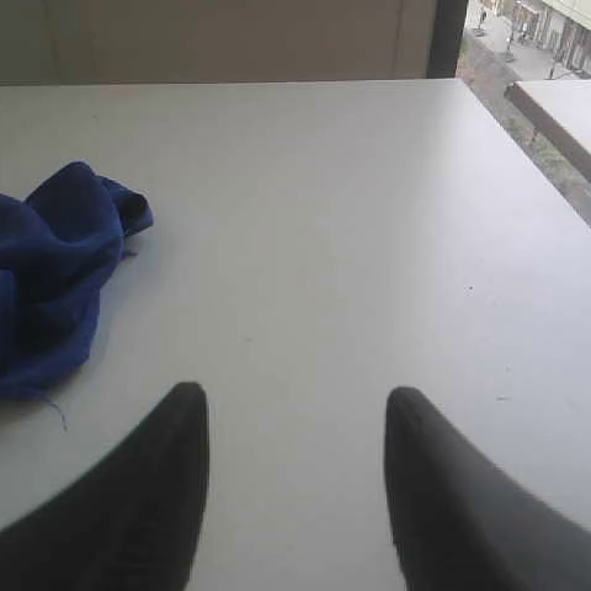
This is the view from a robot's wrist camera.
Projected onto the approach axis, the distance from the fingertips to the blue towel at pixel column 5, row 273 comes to 201 millimeters.
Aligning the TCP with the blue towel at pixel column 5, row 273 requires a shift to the left.
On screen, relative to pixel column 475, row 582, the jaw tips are higher.
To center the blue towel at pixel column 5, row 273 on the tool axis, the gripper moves 150 millimeters left and 43 millimeters down.
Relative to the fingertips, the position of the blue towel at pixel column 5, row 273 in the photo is higher.
